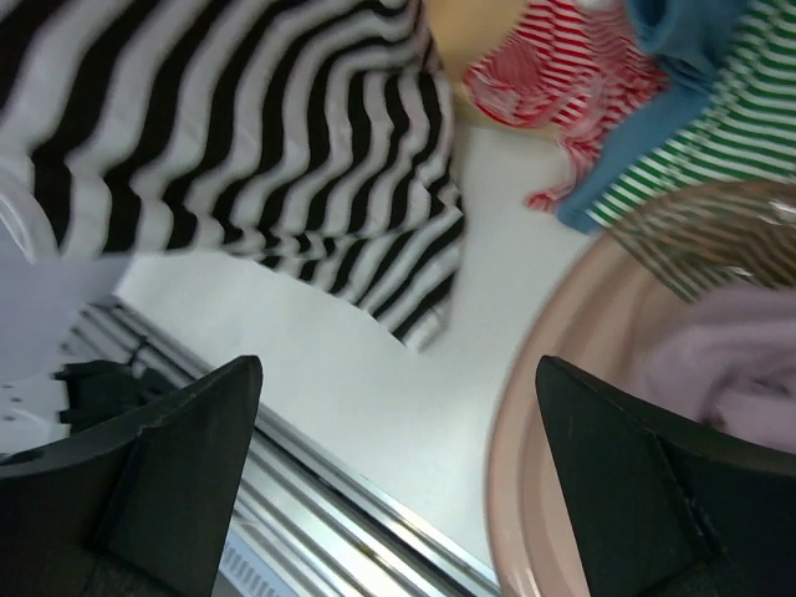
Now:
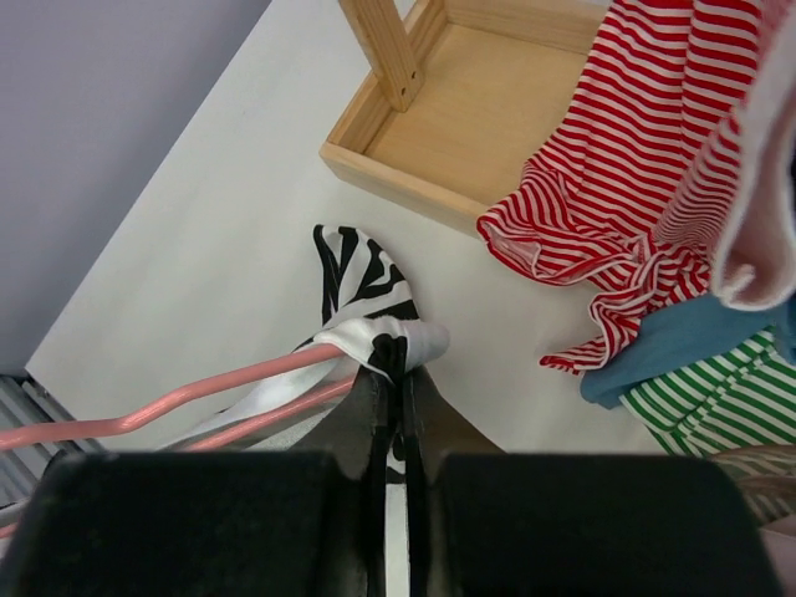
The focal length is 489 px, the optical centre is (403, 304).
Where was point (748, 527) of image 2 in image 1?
on the gripper
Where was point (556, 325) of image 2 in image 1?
[540, 179]
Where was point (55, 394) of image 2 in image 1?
[139, 307]
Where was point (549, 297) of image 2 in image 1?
[533, 159]
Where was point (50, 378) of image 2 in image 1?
[134, 296]
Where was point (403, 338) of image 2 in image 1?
moved
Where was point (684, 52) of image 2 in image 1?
out of view
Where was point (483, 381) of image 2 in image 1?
[481, 233]
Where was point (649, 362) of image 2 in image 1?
[608, 173]
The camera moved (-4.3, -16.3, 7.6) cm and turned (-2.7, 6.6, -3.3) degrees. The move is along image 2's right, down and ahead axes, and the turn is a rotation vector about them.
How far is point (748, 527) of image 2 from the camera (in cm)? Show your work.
Match in image 1: it moves with the camera, so can't triangulate
Depth by eye ≈ 3.2 cm
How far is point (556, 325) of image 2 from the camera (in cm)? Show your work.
Match in image 1: (540, 179)
Lens distortion: small
Corrected for the turn = (540, 179) rotated by (2.7, -6.6, 3.3) degrees = (490, 164)
Parallax in y = 164 - 325 = -161 px
Pixels from centre = 164 - 304 = -140 px
Depth = (focal length · move down - pixels from centre · move ahead) / parallax = (489 · (-16.3) - (-140) · 7.6) / (-161) = (-7970.7 - (-1064)) / (-161) = -6906.7 / (-161) = 42.9 cm
